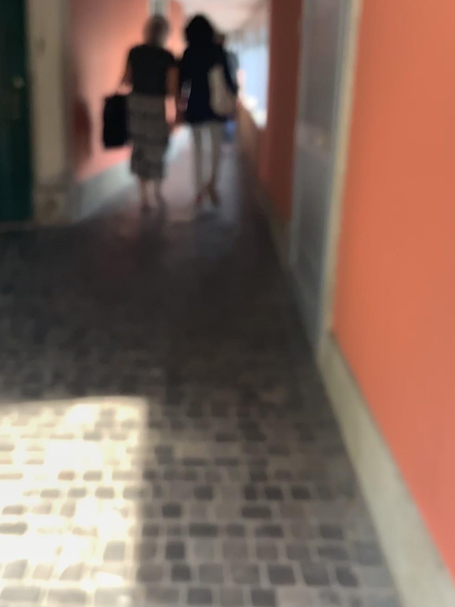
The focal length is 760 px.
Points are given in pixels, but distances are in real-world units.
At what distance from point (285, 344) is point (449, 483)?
201 cm

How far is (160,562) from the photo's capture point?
85.8 inches

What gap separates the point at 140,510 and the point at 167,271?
2.55 metres

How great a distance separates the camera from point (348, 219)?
3.15 meters

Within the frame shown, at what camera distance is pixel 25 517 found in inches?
92.7

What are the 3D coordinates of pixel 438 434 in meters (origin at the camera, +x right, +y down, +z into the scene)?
(0.53, 0.33, 1.91)

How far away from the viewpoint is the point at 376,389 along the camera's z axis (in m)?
2.60

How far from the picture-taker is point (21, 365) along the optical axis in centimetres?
345

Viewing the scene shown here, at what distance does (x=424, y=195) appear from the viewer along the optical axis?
210cm

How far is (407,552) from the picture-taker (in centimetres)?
207

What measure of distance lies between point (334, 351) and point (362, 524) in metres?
1.04

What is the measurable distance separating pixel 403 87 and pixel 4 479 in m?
1.82

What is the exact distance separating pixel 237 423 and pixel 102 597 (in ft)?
3.56

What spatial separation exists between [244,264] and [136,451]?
242 centimetres

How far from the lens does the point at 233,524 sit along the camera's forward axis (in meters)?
2.37

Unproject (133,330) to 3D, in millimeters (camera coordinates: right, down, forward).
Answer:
(-484, 138, 3873)

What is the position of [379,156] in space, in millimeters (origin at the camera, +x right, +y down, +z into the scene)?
(527, -508, 2639)

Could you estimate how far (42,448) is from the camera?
2761mm
